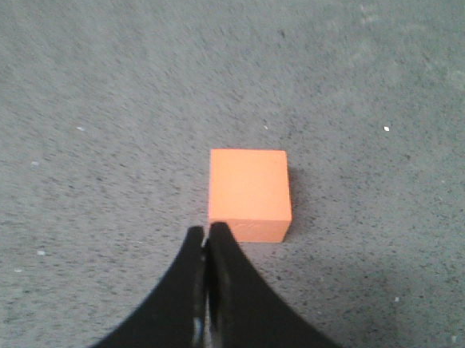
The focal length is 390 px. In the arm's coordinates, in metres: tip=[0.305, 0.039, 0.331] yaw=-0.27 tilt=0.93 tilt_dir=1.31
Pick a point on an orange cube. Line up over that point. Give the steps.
Orange cube: pixel (248, 195)
Spot straight below the gripper: (220, 345)
Gap right in the picture ~ 0.025 m
Gap up in the picture ~ 0.095 m
Picture right, in the arm's axes = (cos(yaw), sin(yaw)) = (cos(-0.27), sin(-0.27)) = (0.964, -0.267)
Picture up, in the arm's axes = (-sin(yaw), cos(yaw)) = (0.267, 0.964)
Move = gap right * picture right + gap up * picture up = 0.025 * (0.964, -0.267) + 0.095 * (0.267, 0.964) = (0.049, 0.085) m
Target = tip + move = (0.305, 0.039) + (0.049, 0.085) = (0.354, 0.124) m
Length of the move = sqrt(0.049**2 + 0.085**2) = 0.098 m
Lined up before the move (within 0.02 m)? 0.098 >= 0.02, so no
